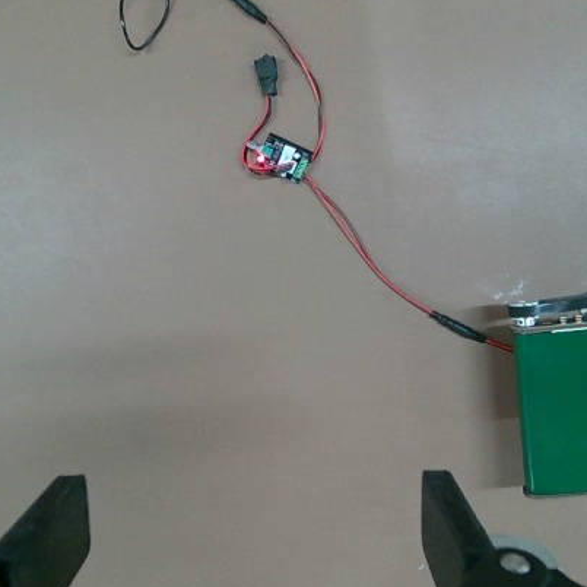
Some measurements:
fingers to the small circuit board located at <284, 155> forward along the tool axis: 414 mm
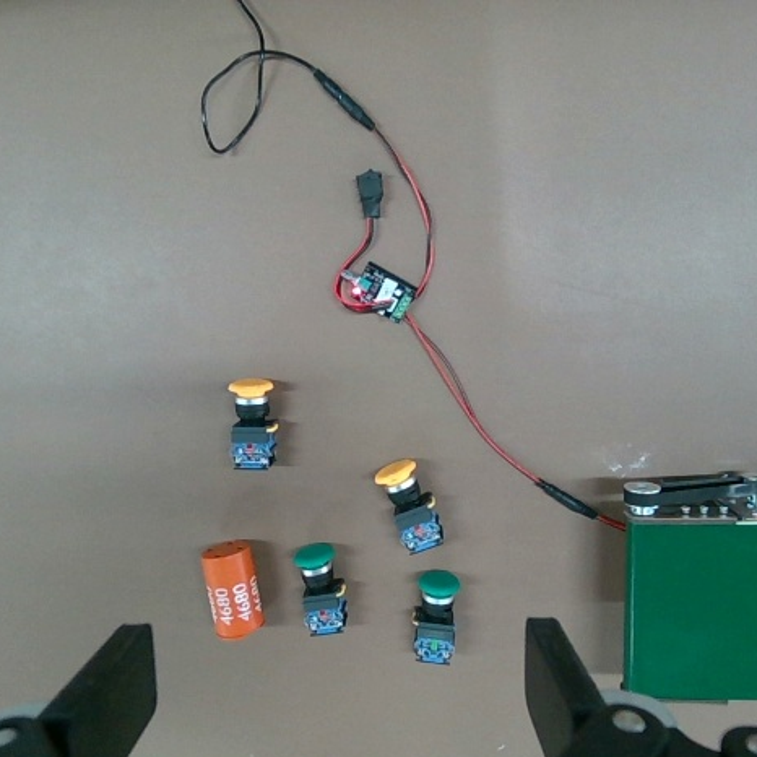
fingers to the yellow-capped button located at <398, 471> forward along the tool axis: 385 mm
